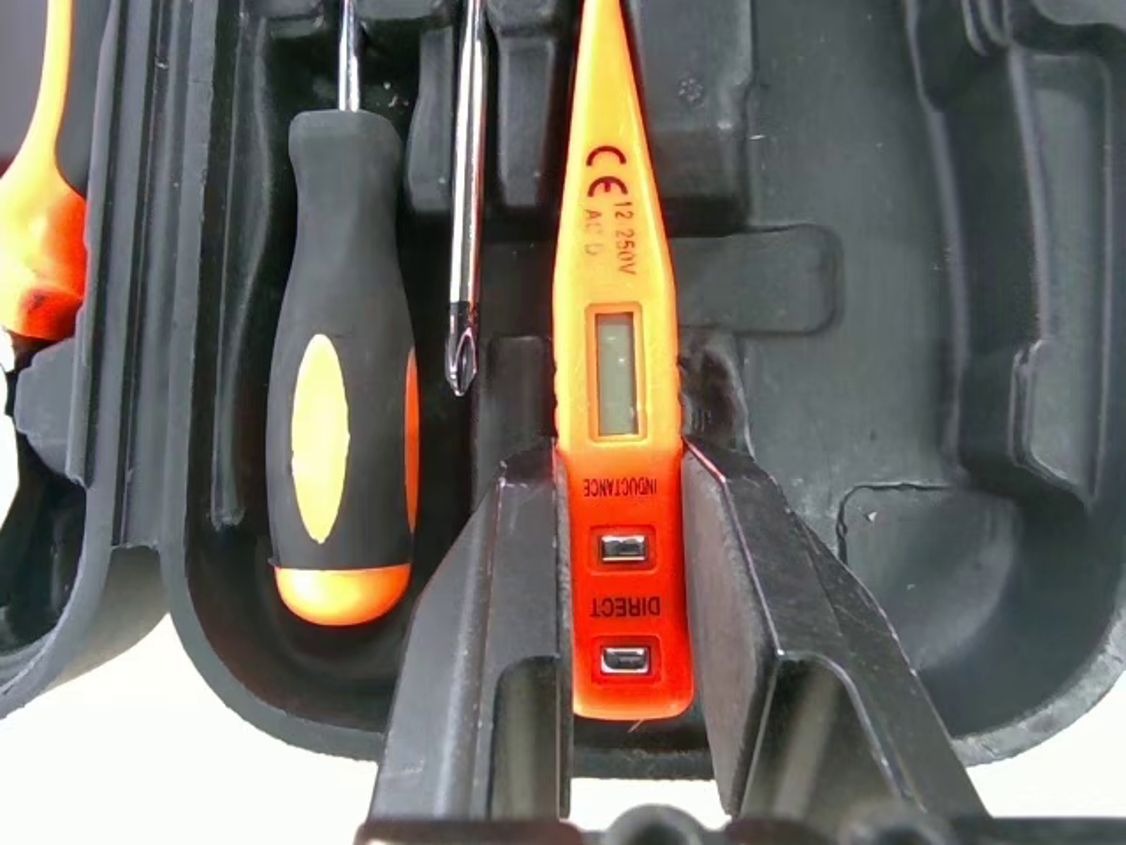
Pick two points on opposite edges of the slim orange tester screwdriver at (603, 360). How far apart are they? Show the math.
Real size ≈ 1.7 cm
Opposite edges: (555, 363), (678, 357)
Apparent size = √((678 − 555)² + (363 − 357)²) = 123 px
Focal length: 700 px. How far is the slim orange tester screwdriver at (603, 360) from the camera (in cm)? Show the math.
Depth = focal length × real size / apparent size = 700 × 1.7 / 123 = 9.7 cm
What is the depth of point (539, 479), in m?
0.09
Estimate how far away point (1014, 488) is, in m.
0.10
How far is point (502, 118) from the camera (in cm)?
11.2
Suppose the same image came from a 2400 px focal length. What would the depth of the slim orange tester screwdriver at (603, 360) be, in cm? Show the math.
Depth = focal length × real size / apparent size = 2400 × 1.7 / 123 = 33.2 cm
